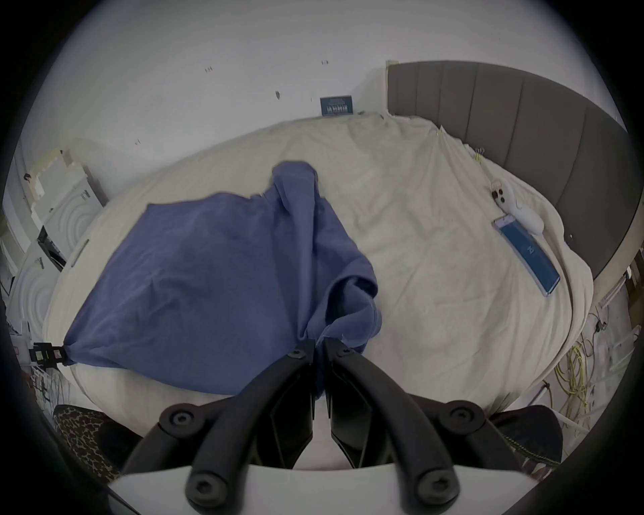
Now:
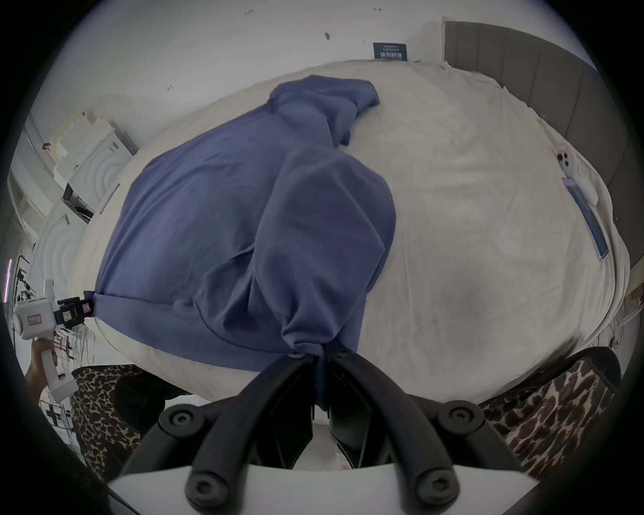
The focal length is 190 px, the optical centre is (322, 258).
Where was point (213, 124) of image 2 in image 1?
[164, 199]
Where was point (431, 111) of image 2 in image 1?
[345, 185]
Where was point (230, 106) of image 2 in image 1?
[182, 176]
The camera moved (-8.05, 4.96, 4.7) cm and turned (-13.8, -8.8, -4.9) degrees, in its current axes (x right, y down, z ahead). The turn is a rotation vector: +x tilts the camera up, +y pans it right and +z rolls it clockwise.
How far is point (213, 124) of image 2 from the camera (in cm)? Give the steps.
Same point in image 1: (164, 199)
Lens distortion: too large to triangulate
Depth ≈ 37.1 cm
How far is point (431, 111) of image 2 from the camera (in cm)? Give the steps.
Same point in image 1: (345, 185)
Lens distortion: too large to triangulate
Depth ≈ 21.6 cm
